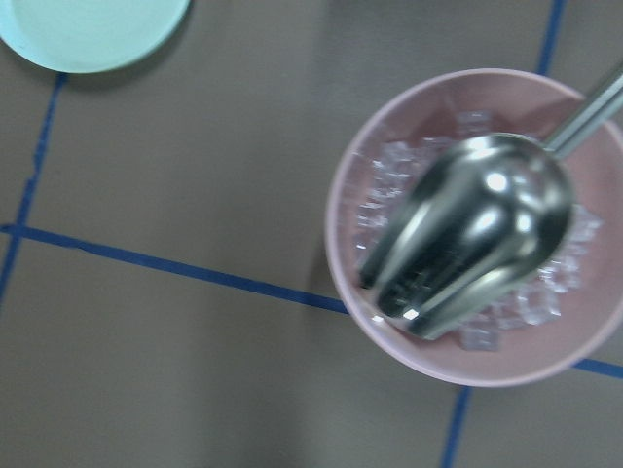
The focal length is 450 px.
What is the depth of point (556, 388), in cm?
37.2
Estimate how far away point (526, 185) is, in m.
0.296
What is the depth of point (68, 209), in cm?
39.0
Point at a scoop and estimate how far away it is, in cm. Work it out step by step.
Position in the image: (485, 218)
Opposite edges: (457, 144), (558, 245)
Span in pixels = √((558 - 457)² + (245 - 144)²) = 143 px
True span ≈ 9.1 cm
Depth = focal length × true span / span in pixels = 450 × 9.1 / 143 = 28.6 cm
